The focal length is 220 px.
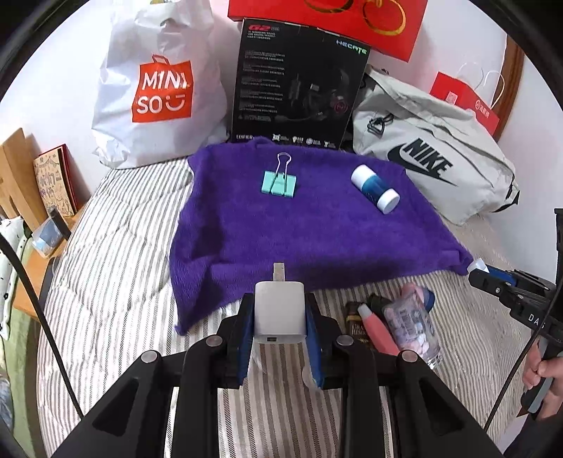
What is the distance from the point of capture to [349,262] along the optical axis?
22.3 cm

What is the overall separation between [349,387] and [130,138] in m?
0.358

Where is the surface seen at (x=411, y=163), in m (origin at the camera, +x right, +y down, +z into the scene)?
(0.241, -0.147, 0.317)

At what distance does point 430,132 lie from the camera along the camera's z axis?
0.941 ft

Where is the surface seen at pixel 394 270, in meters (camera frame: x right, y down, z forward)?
(0.127, 0.028, 0.211)

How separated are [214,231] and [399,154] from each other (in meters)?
0.343

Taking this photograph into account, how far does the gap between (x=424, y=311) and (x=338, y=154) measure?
262mm

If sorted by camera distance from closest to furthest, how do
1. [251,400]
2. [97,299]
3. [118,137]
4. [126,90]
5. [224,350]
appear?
[224,350]
[251,400]
[97,299]
[126,90]
[118,137]

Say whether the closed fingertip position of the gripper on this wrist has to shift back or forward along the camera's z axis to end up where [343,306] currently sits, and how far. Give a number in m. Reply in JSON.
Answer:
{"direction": "forward", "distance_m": 0.066}

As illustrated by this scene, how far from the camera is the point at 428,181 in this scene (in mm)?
313

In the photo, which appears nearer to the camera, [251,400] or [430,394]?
[430,394]

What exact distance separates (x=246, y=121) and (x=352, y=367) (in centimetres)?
37.4

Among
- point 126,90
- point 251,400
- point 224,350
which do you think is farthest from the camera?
point 126,90

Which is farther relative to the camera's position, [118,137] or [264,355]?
[118,137]

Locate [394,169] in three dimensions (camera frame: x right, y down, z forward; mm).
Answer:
(206, -134, 329)

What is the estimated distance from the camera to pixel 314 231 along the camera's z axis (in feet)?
0.803

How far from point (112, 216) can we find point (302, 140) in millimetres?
339

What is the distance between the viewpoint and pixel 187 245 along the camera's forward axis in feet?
0.537

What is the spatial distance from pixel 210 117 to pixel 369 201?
10.81 inches

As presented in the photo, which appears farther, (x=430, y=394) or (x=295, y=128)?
(x=295, y=128)

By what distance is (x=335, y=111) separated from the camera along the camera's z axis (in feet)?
1.059

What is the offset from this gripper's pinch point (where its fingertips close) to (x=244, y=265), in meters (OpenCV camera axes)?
(-0.026, -0.019, 0.036)

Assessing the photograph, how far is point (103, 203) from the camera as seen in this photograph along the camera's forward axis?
0.233m

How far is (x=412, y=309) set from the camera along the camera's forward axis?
15.1 centimetres

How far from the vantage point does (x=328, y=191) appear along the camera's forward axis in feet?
0.975

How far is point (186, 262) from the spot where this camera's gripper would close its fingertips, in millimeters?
73

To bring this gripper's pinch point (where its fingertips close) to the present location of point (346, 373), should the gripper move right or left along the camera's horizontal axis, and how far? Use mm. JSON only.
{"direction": "right", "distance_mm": 23}
